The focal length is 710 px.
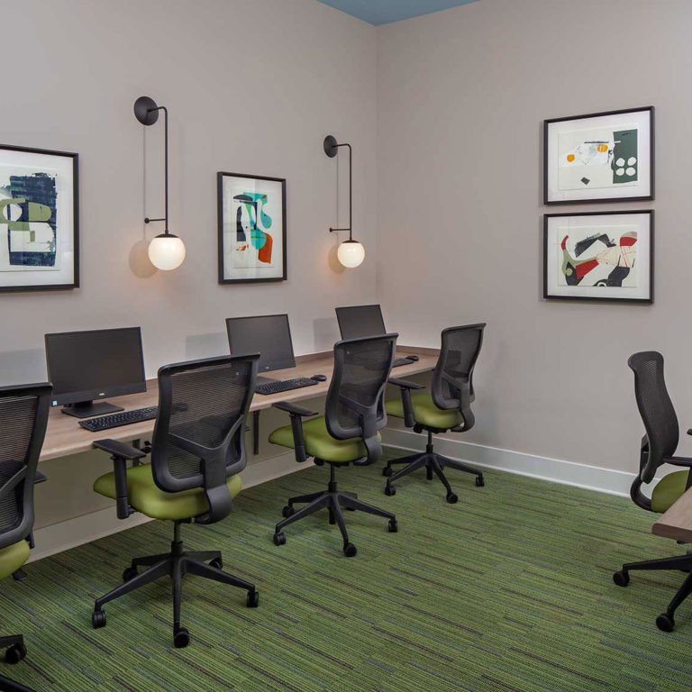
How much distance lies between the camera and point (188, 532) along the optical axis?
2826 mm

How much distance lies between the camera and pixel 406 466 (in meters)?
3.48

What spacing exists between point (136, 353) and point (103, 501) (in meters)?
0.62

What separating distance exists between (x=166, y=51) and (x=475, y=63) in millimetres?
1585

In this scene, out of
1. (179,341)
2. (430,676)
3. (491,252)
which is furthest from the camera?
(491,252)

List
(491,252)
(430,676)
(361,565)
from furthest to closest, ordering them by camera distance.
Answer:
(491,252) → (361,565) → (430,676)

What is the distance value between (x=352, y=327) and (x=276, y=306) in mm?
441

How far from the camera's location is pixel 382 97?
4.02 m

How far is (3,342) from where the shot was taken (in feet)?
8.13

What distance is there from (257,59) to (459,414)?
189 cm

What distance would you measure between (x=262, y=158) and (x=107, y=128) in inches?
32.5

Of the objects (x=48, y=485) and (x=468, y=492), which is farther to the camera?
(x=468, y=492)

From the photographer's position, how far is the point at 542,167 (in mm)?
3443

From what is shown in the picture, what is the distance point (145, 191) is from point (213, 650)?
1779 millimetres

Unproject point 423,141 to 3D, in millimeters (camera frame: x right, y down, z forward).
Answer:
(419, -1109, 3873)

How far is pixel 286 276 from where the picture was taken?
3.55 meters

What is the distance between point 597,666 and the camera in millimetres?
1938

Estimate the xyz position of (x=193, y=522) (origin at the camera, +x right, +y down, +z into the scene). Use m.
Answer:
(-0.46, 0.53, 2.13)

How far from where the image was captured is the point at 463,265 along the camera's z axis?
12.4 feet

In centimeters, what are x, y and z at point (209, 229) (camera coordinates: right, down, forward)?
(-60, -52, 316)

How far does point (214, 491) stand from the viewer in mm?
2115

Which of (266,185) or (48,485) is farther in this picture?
(266,185)

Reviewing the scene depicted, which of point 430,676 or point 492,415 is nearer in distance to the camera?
point 430,676
